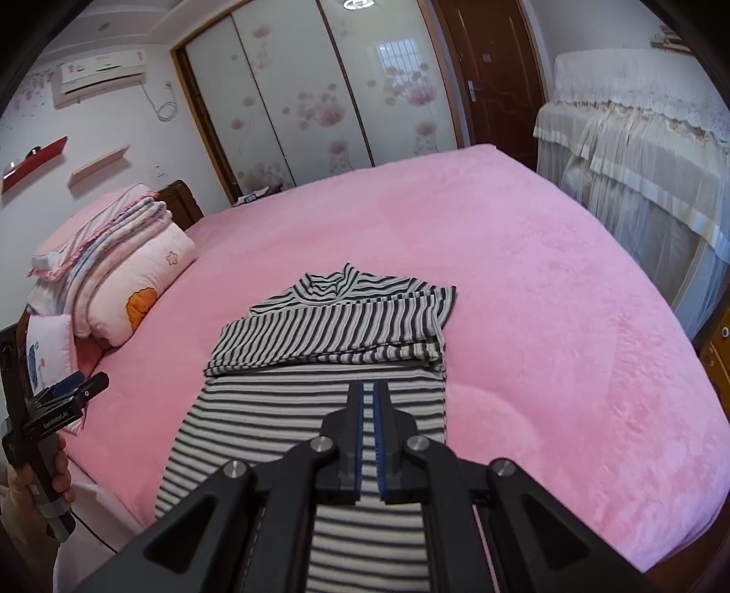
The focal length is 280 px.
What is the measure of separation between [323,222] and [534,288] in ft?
2.248

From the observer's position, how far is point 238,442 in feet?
1.086

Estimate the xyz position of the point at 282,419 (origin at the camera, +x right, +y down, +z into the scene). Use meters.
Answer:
(-0.111, 0.138, 0.345)

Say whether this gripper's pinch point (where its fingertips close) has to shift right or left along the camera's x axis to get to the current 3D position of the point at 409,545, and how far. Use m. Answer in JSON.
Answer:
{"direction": "right", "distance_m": 0.040}

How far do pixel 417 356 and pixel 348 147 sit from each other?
2002 mm

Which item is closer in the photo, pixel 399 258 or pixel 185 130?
pixel 399 258

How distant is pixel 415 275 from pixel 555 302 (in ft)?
0.818

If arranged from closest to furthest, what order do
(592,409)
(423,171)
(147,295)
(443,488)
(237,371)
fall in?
1. (443,488)
2. (592,409)
3. (237,371)
4. (147,295)
5. (423,171)

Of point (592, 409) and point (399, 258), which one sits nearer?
point (592, 409)

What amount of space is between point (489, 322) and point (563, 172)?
1.422 meters

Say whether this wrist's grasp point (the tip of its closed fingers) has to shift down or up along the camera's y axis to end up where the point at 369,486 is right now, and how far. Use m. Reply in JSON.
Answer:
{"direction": "down", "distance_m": 0.138}

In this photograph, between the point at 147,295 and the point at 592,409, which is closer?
the point at 592,409

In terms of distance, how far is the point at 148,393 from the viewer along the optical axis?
46.5 cm

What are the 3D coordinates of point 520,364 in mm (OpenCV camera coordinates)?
(191, 59, 305)

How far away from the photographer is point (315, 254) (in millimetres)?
696

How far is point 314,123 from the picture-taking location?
1.712 metres

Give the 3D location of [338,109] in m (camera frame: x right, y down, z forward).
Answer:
(-0.198, -1.502, 1.623)

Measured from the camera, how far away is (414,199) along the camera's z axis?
808 mm

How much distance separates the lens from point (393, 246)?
60.9cm

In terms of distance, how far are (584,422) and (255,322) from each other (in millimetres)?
558

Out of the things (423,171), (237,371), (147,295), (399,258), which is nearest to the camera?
(237,371)

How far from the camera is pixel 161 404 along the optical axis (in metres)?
0.428

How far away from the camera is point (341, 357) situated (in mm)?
392

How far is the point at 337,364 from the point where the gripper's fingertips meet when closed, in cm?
27.0

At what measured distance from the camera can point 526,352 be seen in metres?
0.313

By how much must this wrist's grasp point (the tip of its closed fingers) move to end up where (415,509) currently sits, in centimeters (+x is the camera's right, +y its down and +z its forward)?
(4.7, 15.1, 9.2)

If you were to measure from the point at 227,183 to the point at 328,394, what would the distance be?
2.474m
